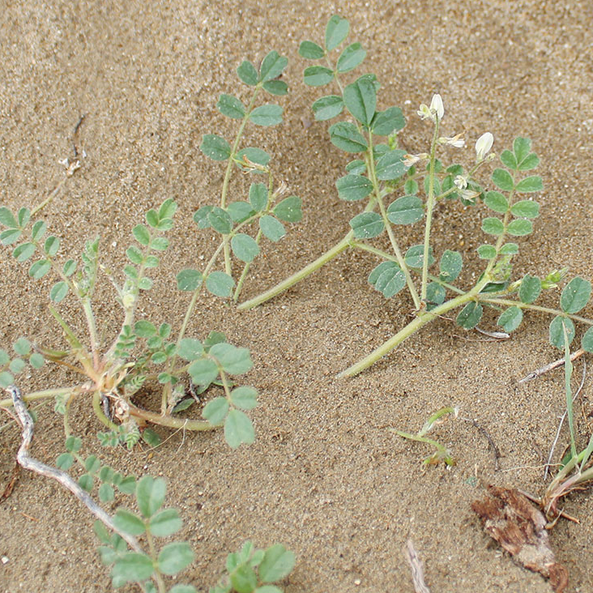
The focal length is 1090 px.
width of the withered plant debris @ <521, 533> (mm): 13
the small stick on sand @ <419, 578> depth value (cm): 27
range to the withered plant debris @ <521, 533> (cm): 28
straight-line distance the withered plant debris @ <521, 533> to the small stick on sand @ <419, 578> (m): 0.03
